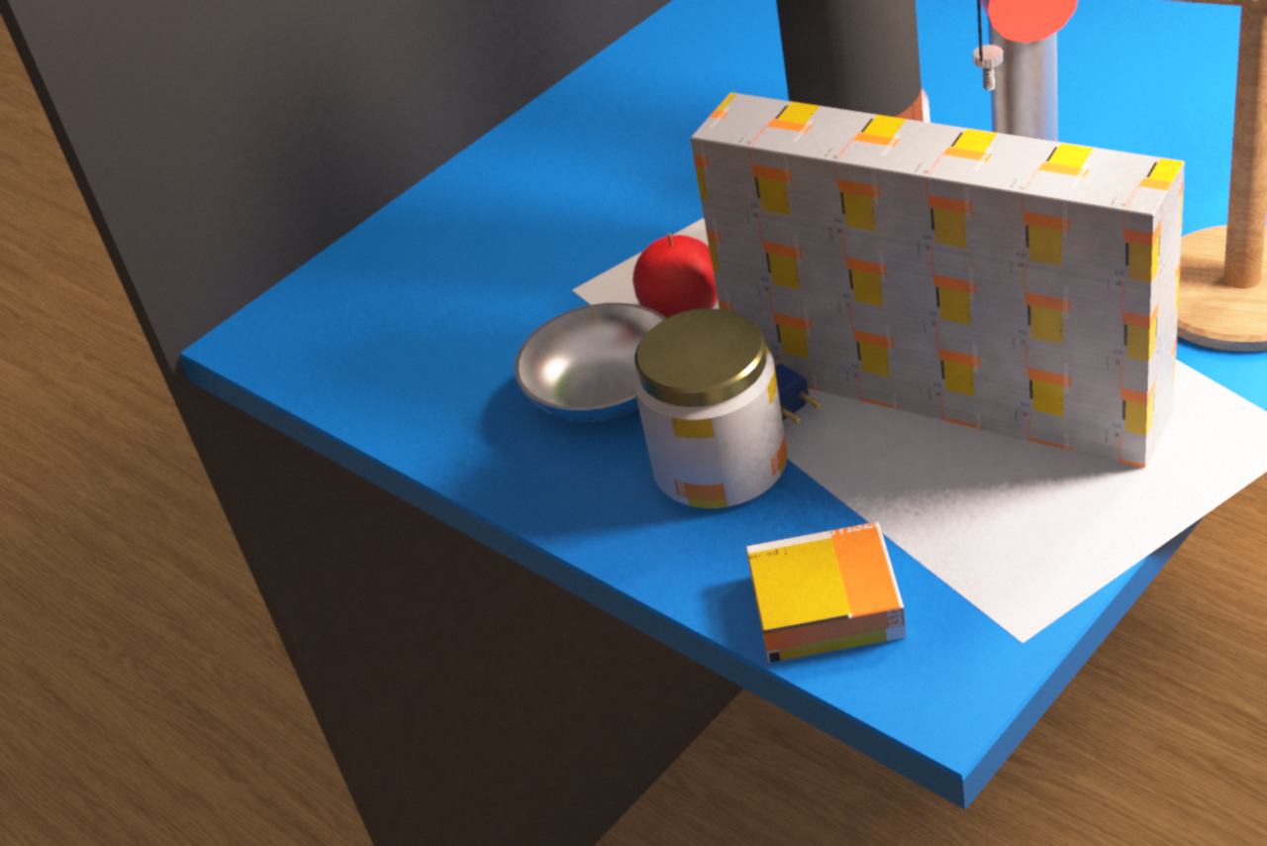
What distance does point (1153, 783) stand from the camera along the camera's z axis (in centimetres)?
198.5

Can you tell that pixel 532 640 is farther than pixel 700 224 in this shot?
Yes

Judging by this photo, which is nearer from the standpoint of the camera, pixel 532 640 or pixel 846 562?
pixel 846 562

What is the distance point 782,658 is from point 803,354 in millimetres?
241

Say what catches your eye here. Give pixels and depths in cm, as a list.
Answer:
- box [951,268]: 105.4 cm

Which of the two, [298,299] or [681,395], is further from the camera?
[298,299]

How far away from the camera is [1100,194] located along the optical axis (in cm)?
97.7

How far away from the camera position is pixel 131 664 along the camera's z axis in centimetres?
240.0

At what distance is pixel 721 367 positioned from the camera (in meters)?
1.06

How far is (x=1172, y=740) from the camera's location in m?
2.02

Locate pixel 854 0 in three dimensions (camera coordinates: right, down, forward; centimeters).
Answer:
(13.6, -26.0, 108.1)

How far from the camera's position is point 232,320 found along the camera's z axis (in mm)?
1364

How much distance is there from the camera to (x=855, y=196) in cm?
105.5

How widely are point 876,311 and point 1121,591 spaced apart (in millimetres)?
231

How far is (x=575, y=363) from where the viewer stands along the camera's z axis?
1.24 metres

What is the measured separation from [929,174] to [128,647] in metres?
1.72

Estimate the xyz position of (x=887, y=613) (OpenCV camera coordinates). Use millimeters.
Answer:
(144, 108, 996)

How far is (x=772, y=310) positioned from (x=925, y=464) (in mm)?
143
